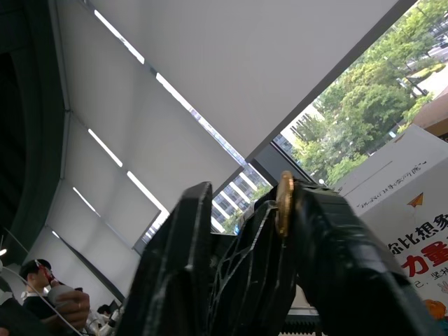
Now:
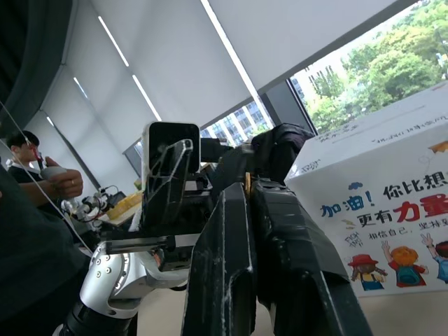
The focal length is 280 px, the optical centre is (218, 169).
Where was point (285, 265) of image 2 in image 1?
on the gripper
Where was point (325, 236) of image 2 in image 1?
on the gripper
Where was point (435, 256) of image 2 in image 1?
out of view
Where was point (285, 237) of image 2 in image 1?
on the gripper
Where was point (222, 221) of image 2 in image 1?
on the gripper
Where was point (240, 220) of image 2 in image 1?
on the gripper
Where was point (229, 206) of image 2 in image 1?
on the gripper
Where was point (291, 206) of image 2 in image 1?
on the gripper
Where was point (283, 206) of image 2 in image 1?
on the gripper
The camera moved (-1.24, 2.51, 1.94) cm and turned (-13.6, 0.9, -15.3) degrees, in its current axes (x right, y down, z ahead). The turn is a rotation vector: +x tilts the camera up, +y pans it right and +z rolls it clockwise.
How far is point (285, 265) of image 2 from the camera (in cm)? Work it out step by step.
Match in image 1: it moves with the camera, so can't triangulate
Depth by eye ≈ 5.7 cm
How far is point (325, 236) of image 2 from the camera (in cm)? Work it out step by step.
Match in image 1: it moves with the camera, so can't triangulate
Depth by eye ≈ 6.6 cm
